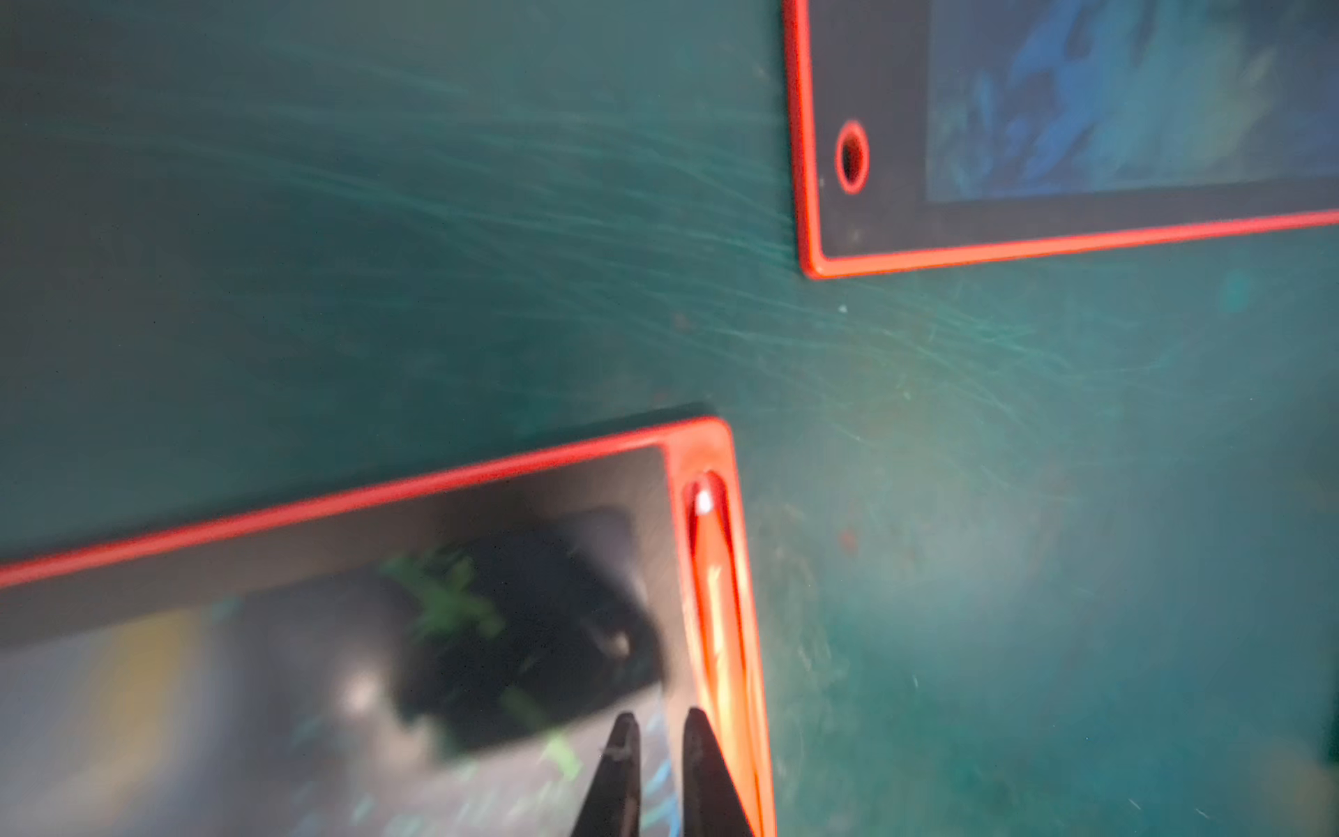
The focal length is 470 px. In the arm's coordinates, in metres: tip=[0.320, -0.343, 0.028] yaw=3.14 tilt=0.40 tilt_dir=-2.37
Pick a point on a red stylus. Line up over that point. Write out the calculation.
Red stylus: at (713, 615)
Going straight down, the gripper lands at: (645, 671)
Error right in the image ≈ 0.016 m
Error up in the image ≈ 0.010 m
Image right, in the arm's axes = (cos(yaw), sin(yaw)) = (cos(3.14), sin(3.14)) = (-1.000, 0.002)
Image up, in the arm's axes = (-sin(yaw), cos(yaw)) = (-0.002, -1.000)
Move = error right × image right + error up × image up = 0.016 × (-1.000, 0.002) + 0.010 × (-0.002, -1.000) = (-0.016, -0.010) m
Goal = tip + move = (0.320, -0.343) + (-0.016, -0.010) = (0.304, -0.353) m
Distance to move = √((-0.016)² + (-0.010)²) = 0.019 m
Lined up to begin with (within 0.02 m)? 0.019 < 0.02, so yes
